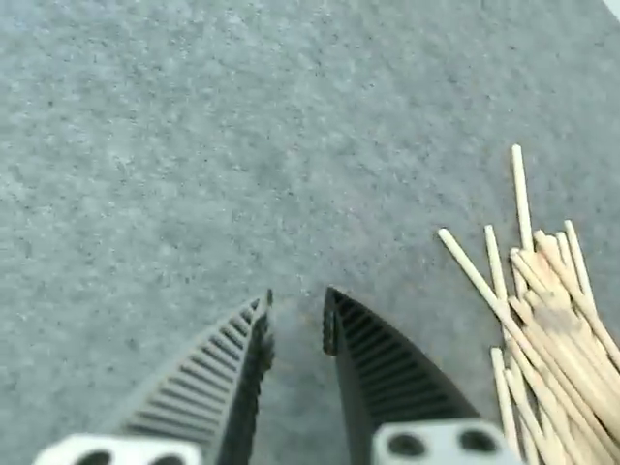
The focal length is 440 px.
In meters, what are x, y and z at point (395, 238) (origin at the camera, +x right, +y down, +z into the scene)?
(0.047, 0.003, 0.235)

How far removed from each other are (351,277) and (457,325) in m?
0.065

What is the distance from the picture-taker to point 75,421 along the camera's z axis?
0.558 ft

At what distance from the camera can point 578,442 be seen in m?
0.235

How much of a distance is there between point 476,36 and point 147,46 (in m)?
0.211

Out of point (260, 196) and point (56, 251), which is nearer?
point (56, 251)

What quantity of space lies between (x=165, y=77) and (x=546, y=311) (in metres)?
0.236

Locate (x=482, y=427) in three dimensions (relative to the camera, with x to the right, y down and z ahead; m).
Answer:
(0.031, 0.034, 0.077)

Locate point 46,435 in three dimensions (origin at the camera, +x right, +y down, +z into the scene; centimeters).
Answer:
(-10.0, 7.7, 16.6)

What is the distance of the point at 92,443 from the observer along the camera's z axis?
0.073 m

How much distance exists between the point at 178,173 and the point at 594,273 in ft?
0.834

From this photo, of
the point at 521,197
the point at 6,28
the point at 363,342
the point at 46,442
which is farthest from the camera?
the point at 521,197

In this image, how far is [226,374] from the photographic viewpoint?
9.5 centimetres

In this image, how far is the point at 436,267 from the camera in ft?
0.782

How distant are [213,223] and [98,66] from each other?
0.093 metres

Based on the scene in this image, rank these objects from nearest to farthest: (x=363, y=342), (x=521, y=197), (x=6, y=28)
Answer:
(x=363, y=342) → (x=6, y=28) → (x=521, y=197)

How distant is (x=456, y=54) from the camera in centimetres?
28.5

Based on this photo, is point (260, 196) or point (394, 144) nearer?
point (260, 196)

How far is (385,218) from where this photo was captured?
0.775ft

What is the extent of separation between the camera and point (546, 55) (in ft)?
1.023

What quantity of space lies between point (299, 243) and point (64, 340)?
109 millimetres

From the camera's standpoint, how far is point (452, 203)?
0.253 m

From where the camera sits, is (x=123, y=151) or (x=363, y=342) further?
(x=123, y=151)
